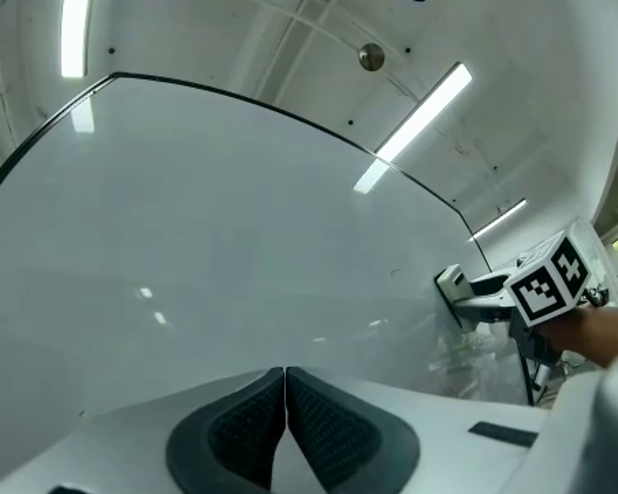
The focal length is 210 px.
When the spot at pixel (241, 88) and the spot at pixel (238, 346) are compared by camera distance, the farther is the spot at pixel (241, 88).
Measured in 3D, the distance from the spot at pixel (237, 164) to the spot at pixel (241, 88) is 195.5 centimetres.
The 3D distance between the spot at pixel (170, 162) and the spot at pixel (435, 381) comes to 42.6 centimetres.
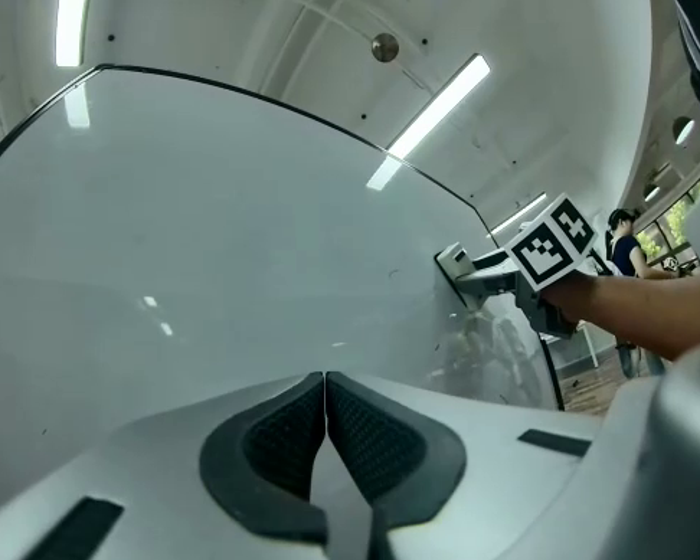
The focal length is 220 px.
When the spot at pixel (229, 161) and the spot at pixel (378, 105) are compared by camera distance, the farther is the spot at pixel (378, 105).
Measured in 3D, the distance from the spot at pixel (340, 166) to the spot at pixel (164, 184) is 26.9 centimetres.
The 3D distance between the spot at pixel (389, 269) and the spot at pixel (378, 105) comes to 261.5 centimetres.
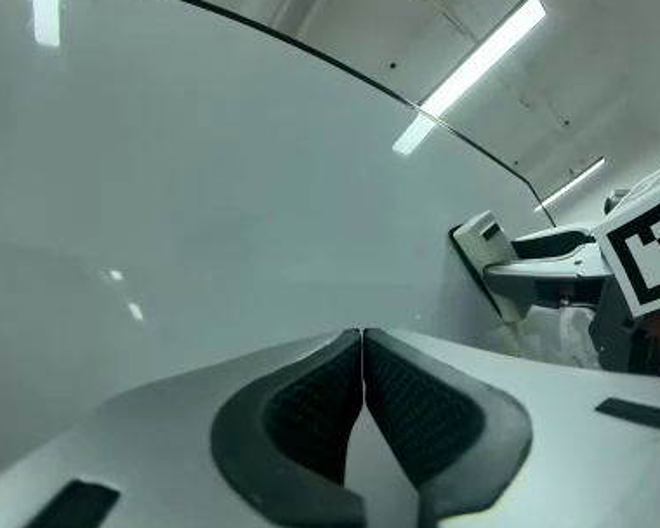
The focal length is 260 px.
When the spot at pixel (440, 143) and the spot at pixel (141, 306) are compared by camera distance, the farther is the spot at pixel (440, 143).
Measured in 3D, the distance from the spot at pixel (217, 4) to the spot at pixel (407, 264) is 215.9 centimetres.
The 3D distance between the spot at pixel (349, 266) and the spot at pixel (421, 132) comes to 29.9 centimetres.
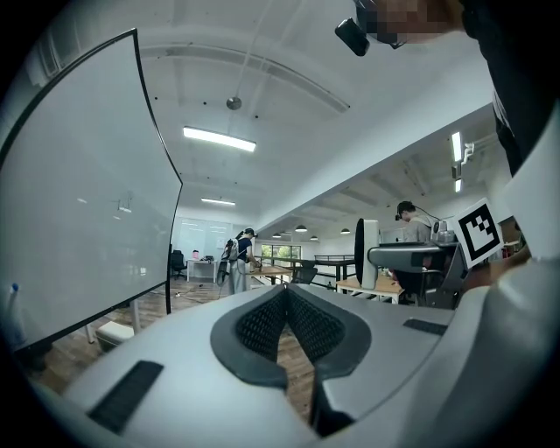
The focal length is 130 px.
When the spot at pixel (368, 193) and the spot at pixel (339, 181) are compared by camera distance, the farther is the spot at pixel (368, 193).
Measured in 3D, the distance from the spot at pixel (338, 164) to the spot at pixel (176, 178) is 230.4 centimetres.
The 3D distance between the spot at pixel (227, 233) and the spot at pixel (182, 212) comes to 213.1 centimetres.
